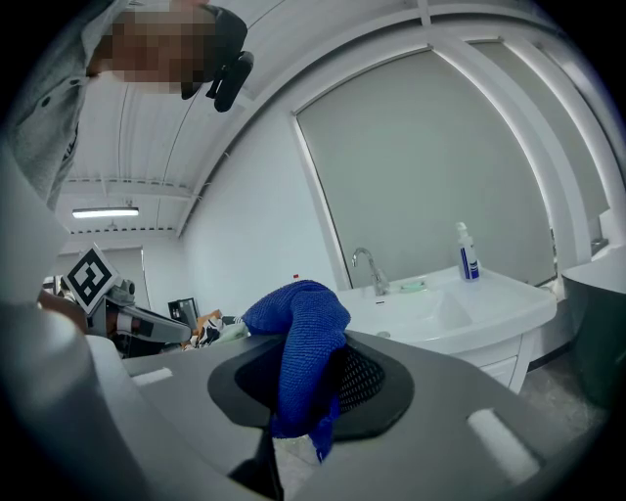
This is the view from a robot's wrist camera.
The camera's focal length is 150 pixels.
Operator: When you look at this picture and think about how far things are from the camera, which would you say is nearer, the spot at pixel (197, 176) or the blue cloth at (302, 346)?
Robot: The blue cloth at (302, 346)
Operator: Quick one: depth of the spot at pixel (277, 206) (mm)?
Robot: Approx. 1150 millimeters
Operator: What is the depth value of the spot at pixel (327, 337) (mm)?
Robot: Approx. 74 millimeters
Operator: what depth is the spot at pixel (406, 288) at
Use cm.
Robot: Approx. 60.5 centimeters
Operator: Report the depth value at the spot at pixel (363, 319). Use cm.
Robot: Approx. 60.8 centimeters
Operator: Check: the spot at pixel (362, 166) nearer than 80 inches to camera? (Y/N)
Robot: Y
